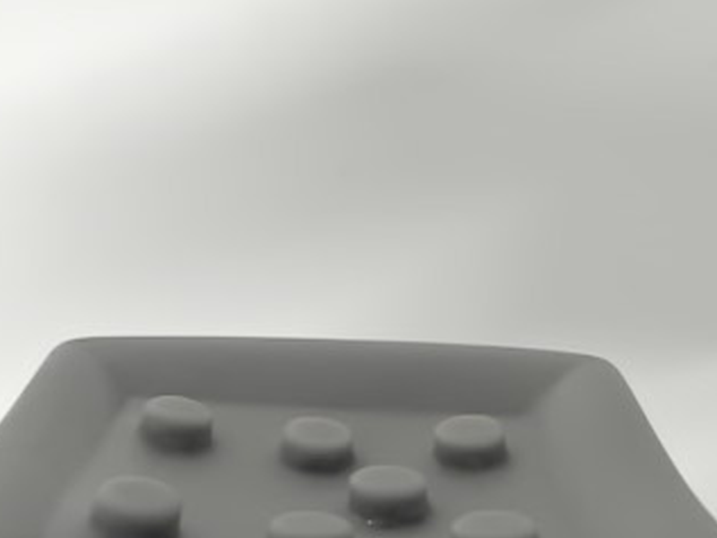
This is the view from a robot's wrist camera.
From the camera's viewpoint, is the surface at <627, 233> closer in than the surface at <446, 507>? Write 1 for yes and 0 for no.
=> 0
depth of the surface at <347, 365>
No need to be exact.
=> ~10cm.
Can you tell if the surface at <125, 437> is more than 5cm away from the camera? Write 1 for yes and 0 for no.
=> 1
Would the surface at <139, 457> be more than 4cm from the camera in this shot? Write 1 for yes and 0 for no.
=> 1
